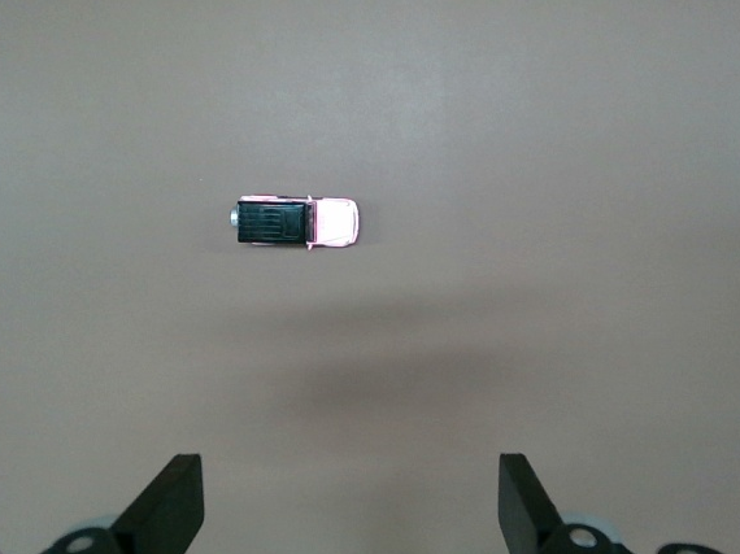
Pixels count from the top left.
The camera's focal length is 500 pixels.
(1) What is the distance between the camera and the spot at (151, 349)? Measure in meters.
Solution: 0.59 m
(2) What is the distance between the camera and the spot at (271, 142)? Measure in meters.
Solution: 0.55 m
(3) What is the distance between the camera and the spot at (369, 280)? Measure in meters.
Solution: 0.57 m
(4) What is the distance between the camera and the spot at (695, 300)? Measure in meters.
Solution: 0.56 m
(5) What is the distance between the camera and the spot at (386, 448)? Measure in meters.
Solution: 0.60 m
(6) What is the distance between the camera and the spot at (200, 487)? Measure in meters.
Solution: 0.16 m
